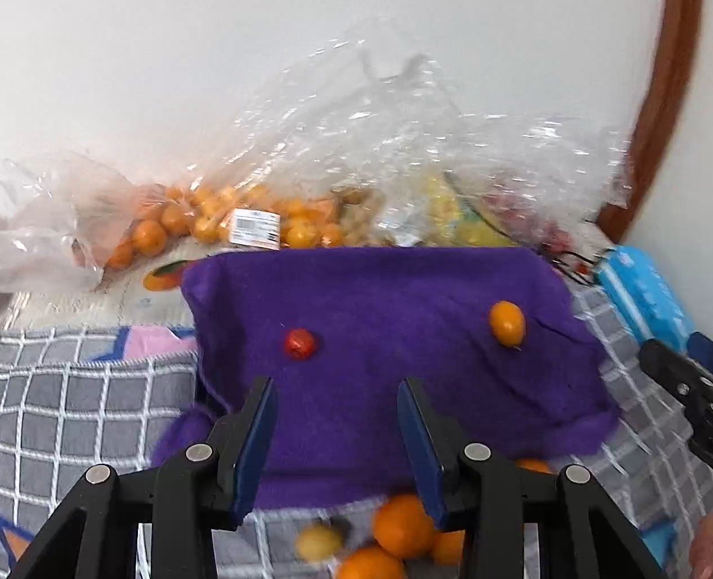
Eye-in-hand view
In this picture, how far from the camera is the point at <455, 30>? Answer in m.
0.314 m.
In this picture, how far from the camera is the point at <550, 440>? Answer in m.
0.208 m.
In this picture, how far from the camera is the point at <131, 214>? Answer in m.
0.283 m.
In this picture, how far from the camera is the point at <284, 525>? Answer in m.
0.184 m.
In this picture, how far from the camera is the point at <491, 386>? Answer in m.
0.273 m.
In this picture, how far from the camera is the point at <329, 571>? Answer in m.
0.166 m.
